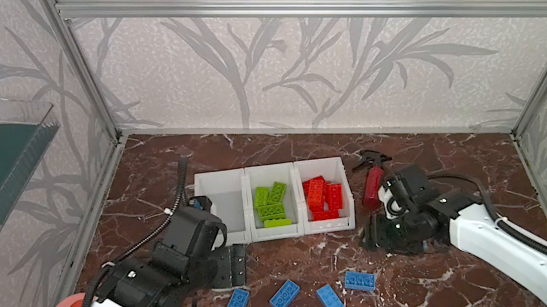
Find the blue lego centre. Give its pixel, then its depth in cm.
(283, 298), 89.6 cm
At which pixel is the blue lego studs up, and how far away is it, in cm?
(332, 303), 89.3 cm
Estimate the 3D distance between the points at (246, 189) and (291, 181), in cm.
10.9
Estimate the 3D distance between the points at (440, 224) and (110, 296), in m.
0.45
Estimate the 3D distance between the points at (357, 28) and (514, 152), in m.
0.58
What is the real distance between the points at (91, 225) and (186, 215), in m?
0.62
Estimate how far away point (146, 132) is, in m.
1.25
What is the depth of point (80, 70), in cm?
106.2
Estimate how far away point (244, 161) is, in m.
1.17
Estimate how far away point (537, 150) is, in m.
1.21
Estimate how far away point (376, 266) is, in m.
0.96
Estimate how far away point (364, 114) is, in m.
1.23
